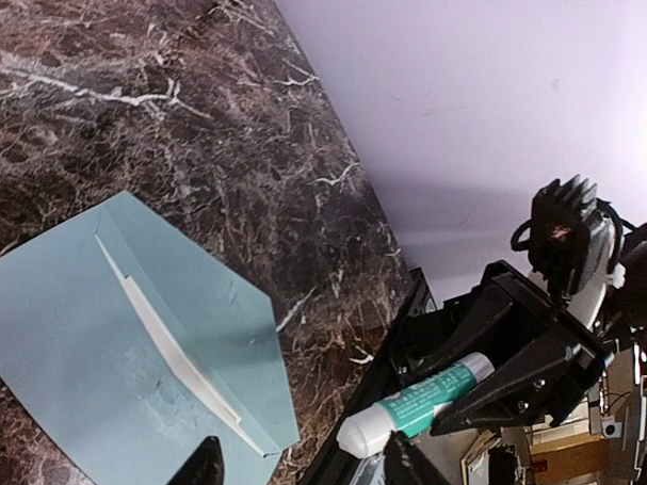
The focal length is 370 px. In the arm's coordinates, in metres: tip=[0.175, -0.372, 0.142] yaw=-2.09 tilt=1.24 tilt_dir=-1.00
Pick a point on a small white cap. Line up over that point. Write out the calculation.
Small white cap: at (364, 434)
Where the gripper would land: (110, 443)
Error right in the image ≈ 0.059 m
Error up in the image ≈ 0.008 m
Image right, in the arm's axes = (cos(yaw), sin(yaw)) = (cos(-2.09), sin(-2.09)) = (-0.496, -0.868)
Image up, in the arm's axes = (-sin(yaw), cos(yaw)) = (0.868, -0.496)
Move = error right × image right + error up × image up = 0.059 × (-0.496, -0.868) + 0.008 × (0.868, -0.496) = (-0.022, -0.055) m
Goal = tip + move = (0.175, -0.372) + (-0.022, -0.055) = (0.153, -0.427) m
Length of the move = √((-0.022)² + (-0.055)²) = 0.059 m
Lined up before moving (within 0.02 m)? 0.059 ≥ 0.02, so no
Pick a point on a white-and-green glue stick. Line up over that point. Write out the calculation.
White-and-green glue stick: at (408, 410)
Where the gripper would land: (110, 443)
Error right in the image ≈ 0.072 m
Error up in the image ≈ 0.017 m
Image right, in the arm's axes = (cos(yaw), sin(yaw)) = (cos(-2.09), sin(-2.09)) = (-0.496, -0.868)
Image up, in the arm's axes = (-sin(yaw), cos(yaw)) = (0.868, -0.496)
Move = error right × image right + error up × image up = 0.072 × (-0.496, -0.868) + 0.017 × (0.868, -0.496) = (-0.021, -0.071) m
Goal = tip + move = (0.175, -0.372) + (-0.021, -0.071) = (0.154, -0.443) m
Length of the move = √((-0.021)² + (-0.071)²) = 0.074 m
Lined up before moving (within 0.02 m)? 0.074 ≥ 0.02, so no
